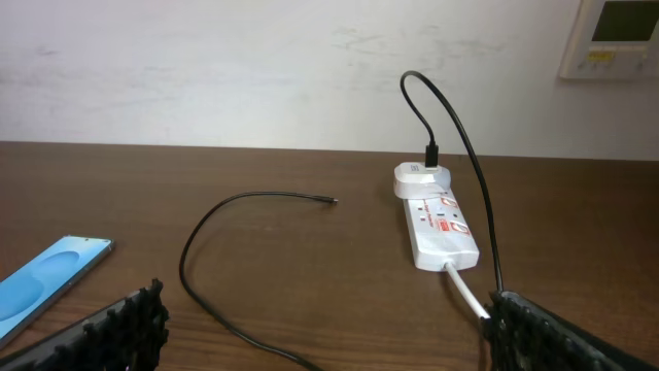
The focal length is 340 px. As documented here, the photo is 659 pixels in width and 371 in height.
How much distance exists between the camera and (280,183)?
1.683ft

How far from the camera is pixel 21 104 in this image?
0.633 meters

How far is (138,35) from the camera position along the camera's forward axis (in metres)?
0.556

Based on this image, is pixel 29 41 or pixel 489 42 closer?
pixel 489 42

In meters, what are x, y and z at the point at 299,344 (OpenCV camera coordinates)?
(-0.023, 0.131, 0.273)

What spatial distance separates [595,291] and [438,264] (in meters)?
0.150

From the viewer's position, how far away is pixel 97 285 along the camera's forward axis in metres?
0.330

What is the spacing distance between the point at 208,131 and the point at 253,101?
11.0cm

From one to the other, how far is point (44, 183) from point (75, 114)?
0.182 meters

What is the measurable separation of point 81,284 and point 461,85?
58.2 cm

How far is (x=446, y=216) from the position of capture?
389 millimetres

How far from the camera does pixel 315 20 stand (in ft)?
1.727

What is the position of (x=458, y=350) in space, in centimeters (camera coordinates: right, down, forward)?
(10.6, 13.4, 26.7)

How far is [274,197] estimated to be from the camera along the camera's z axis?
0.479m

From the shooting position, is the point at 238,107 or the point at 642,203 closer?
the point at 642,203

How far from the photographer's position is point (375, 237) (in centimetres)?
39.6

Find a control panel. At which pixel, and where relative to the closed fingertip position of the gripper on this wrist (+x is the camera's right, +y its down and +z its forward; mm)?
[618,37], offset (427, -250, 390)

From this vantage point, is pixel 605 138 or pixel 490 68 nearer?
pixel 490 68
